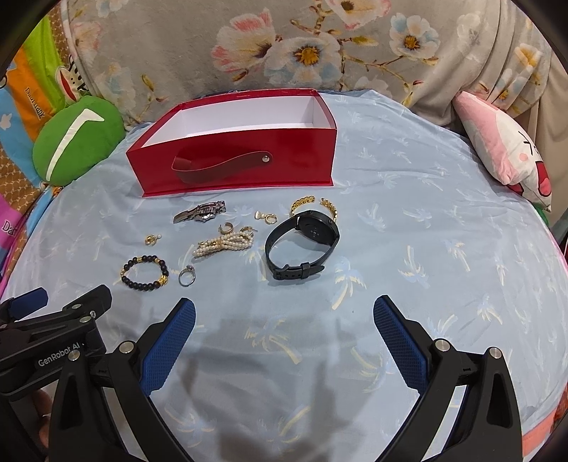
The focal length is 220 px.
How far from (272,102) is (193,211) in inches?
12.79

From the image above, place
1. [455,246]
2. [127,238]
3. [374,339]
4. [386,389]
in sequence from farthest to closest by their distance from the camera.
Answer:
[127,238]
[455,246]
[374,339]
[386,389]

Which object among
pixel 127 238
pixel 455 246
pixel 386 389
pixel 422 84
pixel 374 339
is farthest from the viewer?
pixel 422 84

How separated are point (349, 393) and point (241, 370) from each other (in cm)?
9.5

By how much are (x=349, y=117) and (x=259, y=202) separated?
370 millimetres

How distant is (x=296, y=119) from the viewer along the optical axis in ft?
1.53

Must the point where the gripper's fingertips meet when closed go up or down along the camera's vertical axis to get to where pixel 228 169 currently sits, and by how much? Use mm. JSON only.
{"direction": "up", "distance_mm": 130}

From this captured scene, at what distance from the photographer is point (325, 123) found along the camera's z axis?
0.34m

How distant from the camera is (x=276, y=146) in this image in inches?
10.93

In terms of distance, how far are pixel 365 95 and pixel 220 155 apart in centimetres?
51.2

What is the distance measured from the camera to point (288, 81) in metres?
0.52

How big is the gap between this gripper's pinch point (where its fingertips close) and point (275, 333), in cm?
7.6

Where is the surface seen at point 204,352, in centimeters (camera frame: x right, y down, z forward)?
(-7.4, 10.4, 17.3)

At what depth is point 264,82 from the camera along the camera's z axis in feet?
1.72

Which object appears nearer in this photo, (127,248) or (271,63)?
(127,248)

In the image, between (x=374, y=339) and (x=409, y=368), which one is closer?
(x=409, y=368)

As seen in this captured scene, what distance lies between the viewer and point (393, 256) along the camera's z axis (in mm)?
238

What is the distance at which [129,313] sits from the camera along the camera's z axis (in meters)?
0.19

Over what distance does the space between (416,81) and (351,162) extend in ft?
1.47

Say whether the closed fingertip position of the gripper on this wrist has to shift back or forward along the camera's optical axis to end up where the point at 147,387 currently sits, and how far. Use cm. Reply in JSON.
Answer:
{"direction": "back", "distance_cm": 7.6}

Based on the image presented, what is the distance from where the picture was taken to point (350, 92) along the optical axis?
0.53 metres

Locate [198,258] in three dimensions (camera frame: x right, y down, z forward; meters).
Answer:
(-0.101, 0.023, 0.244)

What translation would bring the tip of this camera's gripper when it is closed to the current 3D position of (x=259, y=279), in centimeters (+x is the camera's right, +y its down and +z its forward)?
(-2.8, 0.6, 9.6)

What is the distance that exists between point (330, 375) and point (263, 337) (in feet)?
0.23

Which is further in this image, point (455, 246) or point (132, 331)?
point (455, 246)

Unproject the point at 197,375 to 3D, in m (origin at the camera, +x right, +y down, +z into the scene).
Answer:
(-0.079, 0.122, 0.158)

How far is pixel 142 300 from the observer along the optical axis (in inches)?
8.07
